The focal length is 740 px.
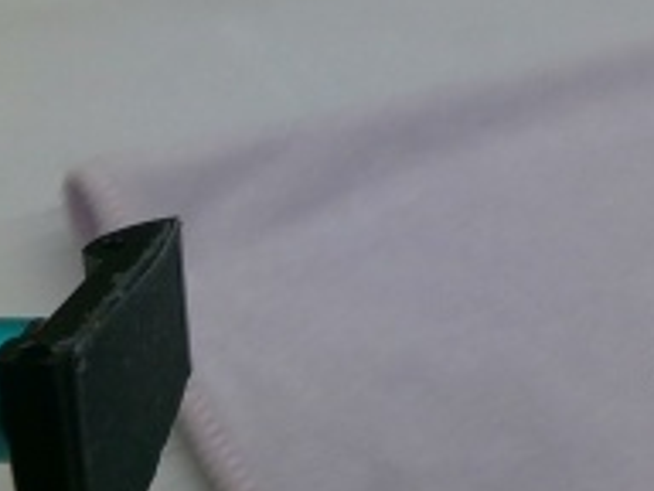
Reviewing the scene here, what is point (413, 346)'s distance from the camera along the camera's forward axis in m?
0.19

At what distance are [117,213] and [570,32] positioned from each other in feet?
0.77

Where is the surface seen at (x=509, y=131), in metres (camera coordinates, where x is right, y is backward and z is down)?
(0.067, -0.268, -0.042)

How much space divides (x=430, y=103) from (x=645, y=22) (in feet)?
0.54

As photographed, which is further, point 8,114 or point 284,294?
point 8,114

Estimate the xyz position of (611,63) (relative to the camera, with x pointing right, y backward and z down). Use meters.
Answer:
(0.127, -0.324, -0.082)

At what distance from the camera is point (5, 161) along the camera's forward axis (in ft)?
0.68

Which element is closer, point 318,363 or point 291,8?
point 318,363

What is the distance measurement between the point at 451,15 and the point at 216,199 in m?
0.17

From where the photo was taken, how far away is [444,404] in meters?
0.18

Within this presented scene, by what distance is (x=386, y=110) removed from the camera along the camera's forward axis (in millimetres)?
261

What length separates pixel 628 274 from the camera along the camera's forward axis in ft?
0.74

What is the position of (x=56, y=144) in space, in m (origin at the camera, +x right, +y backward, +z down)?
(-0.078, -0.215, -0.029)

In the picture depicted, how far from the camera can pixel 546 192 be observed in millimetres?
248

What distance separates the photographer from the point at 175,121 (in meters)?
0.23

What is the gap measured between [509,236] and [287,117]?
0.271 feet

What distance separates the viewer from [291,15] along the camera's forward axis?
0.29 metres

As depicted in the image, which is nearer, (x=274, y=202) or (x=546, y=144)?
(x=274, y=202)

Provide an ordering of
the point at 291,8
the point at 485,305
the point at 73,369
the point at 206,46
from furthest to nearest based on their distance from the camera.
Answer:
the point at 291,8 → the point at 206,46 → the point at 485,305 → the point at 73,369

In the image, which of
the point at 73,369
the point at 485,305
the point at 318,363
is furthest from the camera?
the point at 485,305

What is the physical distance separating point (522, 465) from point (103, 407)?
0.12 meters

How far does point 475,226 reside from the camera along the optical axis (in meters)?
0.23

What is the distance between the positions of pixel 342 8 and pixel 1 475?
22.9cm
